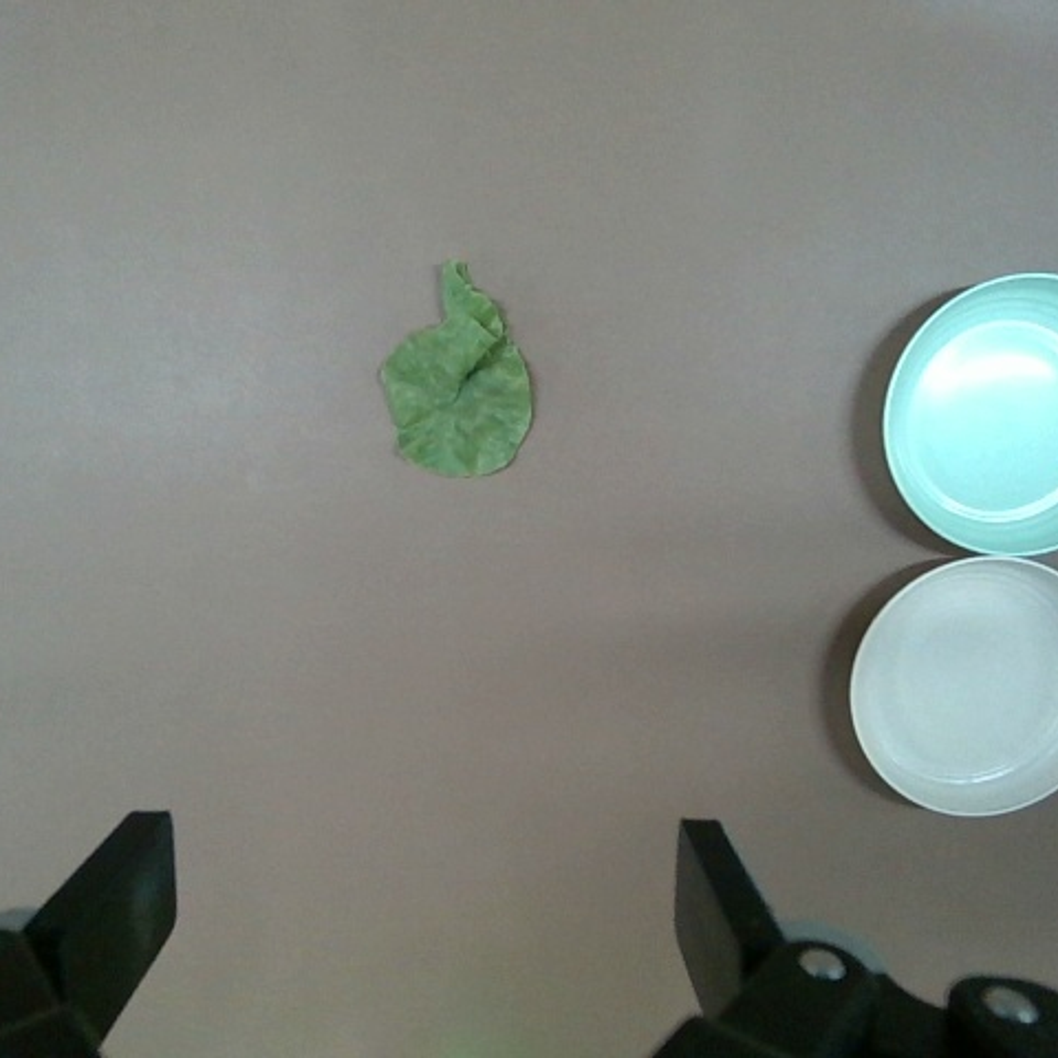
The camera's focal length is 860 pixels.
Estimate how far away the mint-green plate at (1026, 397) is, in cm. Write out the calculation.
True size: about 19.7 cm
Edge pixels: (1023, 274), (1023, 554)
Size in pixels = 554 - 274 = 280 px
Distance from the camera = focal length * true size / size in pixels = 860 * 19.7 / 280 = 60.5 cm
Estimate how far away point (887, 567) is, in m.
0.64
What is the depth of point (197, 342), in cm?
61.5
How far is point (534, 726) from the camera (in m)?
0.65
